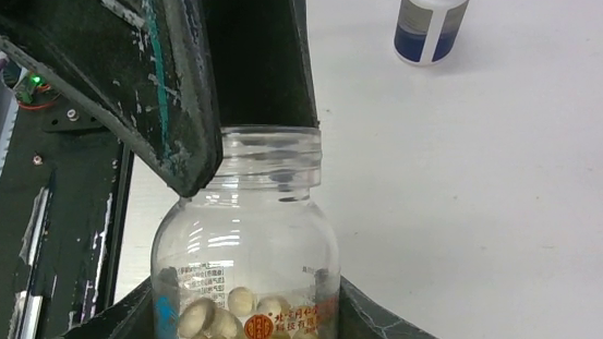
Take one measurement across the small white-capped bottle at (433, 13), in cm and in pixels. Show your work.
Real size: about 4.8 cm
Edges: (400, 7), (461, 19)
Size in pixels = sqrt((461 - 400)^2 + (19 - 7)^2) = 62 px
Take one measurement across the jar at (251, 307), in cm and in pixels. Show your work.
Real size: about 4.5 cm
Edges: (155, 307), (337, 307)
Size in pixels = 337 - 155 = 182 px
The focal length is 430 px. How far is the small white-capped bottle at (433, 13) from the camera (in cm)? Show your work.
Distance = focal length * real size / size in pixels = 430 * 4.8 / 62 = 33.3 cm
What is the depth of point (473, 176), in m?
0.33
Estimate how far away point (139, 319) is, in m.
0.10
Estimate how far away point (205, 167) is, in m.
0.09
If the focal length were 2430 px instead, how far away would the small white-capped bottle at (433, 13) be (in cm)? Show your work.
Distance = focal length * real size / size in pixels = 2430 * 4.8 / 62 = 188.1 cm
